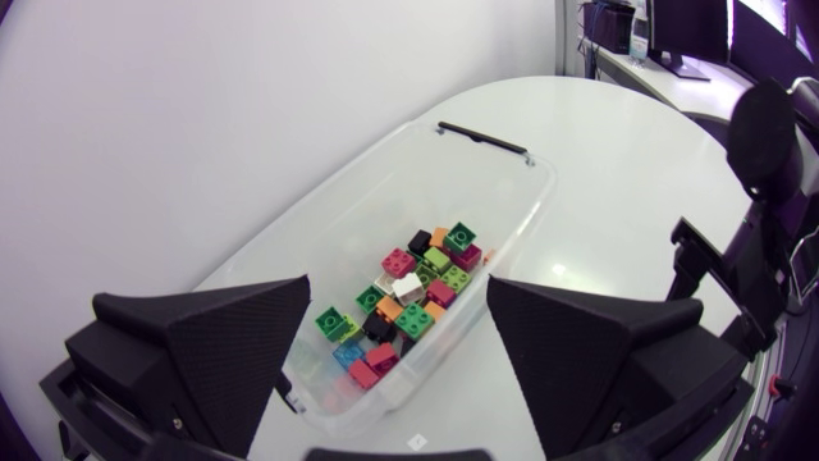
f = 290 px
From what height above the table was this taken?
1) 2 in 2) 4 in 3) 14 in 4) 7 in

3) 14 in

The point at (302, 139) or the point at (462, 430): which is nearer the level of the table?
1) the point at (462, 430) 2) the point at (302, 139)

1) the point at (462, 430)

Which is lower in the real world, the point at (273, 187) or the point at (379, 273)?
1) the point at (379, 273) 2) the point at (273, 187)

1) the point at (379, 273)

